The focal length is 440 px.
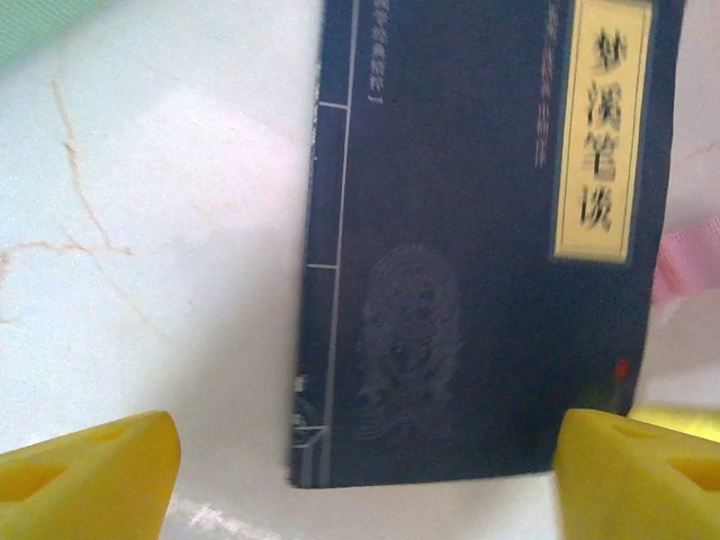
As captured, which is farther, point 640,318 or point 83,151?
point 640,318

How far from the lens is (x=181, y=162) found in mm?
131

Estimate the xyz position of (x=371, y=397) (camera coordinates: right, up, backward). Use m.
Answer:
(0.004, -0.041, -0.142)

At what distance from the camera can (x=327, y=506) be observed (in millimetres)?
145

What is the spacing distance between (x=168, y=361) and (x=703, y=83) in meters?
0.231

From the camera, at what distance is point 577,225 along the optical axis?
0.523 feet

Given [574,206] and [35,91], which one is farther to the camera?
[574,206]

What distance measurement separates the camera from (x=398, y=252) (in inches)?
5.62

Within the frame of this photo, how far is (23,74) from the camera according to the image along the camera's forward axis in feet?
0.392

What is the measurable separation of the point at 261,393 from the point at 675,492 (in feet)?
0.355

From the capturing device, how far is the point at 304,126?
5.52 inches

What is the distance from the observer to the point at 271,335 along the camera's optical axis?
0.456 feet

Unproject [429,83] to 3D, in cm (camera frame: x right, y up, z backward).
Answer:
(2.2, 6.1, -14.4)

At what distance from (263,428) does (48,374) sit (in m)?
0.063

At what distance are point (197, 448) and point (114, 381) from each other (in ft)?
0.104

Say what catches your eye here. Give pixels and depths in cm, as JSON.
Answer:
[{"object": "dark blue book", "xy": [474, 259], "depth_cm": 15.0}]

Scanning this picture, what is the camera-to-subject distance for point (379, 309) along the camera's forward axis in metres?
0.142
